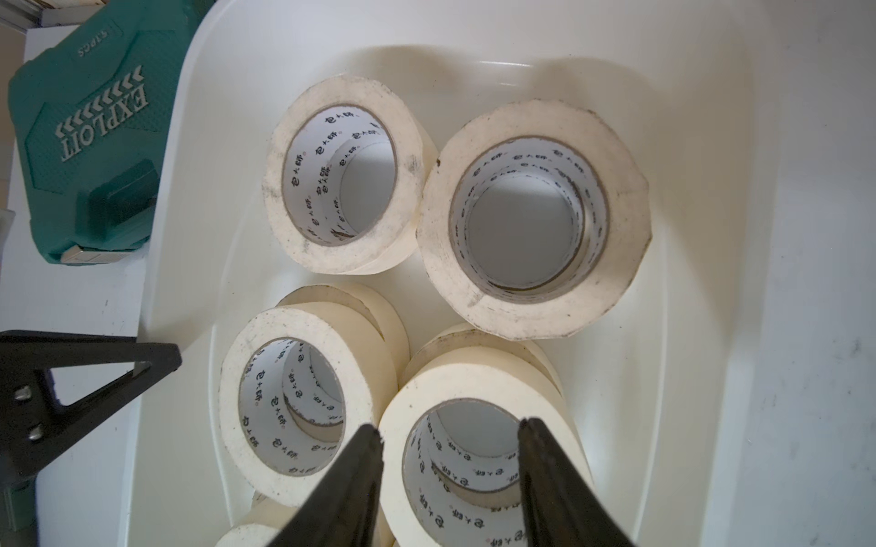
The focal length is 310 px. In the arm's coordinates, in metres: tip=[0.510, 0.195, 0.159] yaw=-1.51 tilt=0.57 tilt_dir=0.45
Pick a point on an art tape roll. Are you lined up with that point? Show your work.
Art tape roll: pixel (348, 124)
Going straight down, the gripper lands at: (473, 382)
Offset right in the picture ≈ -0.084 m
Offset up in the picture ≈ 0.145 m
Picture right, in the arm's axes = (cos(yaw), sin(yaw)) = (cos(-1.51), sin(-1.51)) = (0.061, -0.998)
Picture up, in the arm's axes = (-sin(yaw), cos(yaw)) = (0.998, 0.061)
Move = offset right · picture right + offset up · picture up = -0.084 · (0.061, -0.998) + 0.145 · (0.998, 0.061) = (0.140, 0.093) m
Goal = tip + move = (0.510, 0.195) + (0.140, 0.093) = (0.650, 0.288) m
Length of the move = √(0.140² + 0.093²) = 0.168 m
Lined up (within 0.02 m)? 0.168 ≥ 0.02, so no
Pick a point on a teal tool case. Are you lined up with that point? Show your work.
Teal tool case: pixel (92, 95)
Going straight down, the gripper lands at: (473, 382)
Offset right in the picture ≈ -0.345 m
Offset up in the picture ≈ 0.203 m
Picture right, in the arm's axes = (cos(yaw), sin(yaw)) = (cos(-1.51), sin(-1.51)) = (0.061, -0.998)
Picture up, in the arm's axes = (-sin(yaw), cos(yaw)) = (0.998, 0.061)
Move = offset right · picture right + offset up · picture up = -0.345 · (0.061, -0.998) + 0.203 · (0.998, 0.061) = (0.182, 0.357) m
Goal = tip + move = (0.510, 0.195) + (0.182, 0.357) = (0.692, 0.552) m
Length of the move = √(0.182² + 0.357²) = 0.401 m
Lined up (within 0.02 m)? 0.401 ≥ 0.02, so no
